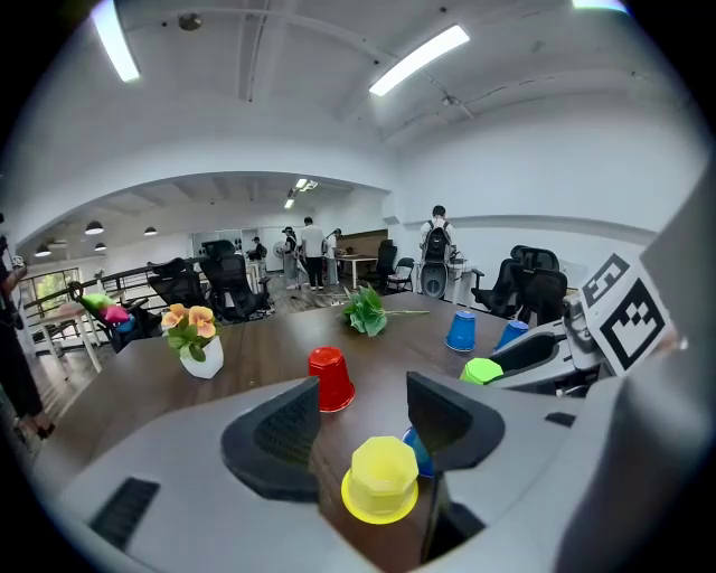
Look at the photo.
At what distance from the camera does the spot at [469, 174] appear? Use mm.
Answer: Estimated at 1867 mm.
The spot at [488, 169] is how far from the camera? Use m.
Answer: Its depth is about 1.640 m.
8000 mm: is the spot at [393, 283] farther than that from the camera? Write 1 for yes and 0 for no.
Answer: 0
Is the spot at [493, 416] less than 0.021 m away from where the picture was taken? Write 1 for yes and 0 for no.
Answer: 0
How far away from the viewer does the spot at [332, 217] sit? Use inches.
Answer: 198.0 in, roughly.
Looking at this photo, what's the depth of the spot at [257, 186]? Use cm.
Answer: It's about 407.4 cm away.
